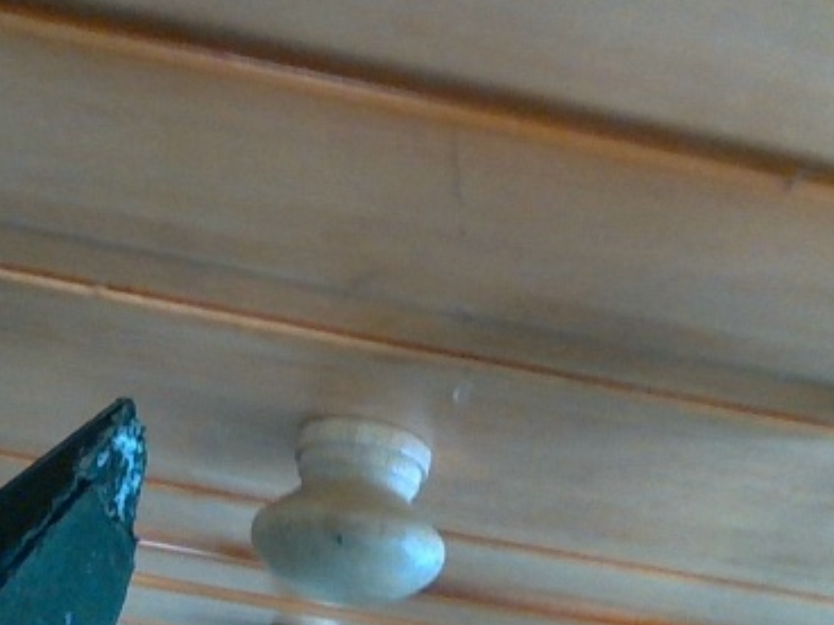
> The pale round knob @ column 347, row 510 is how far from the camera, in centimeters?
10.6 cm
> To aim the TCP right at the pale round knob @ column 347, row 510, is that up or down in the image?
Down
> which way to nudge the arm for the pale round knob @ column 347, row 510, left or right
Left
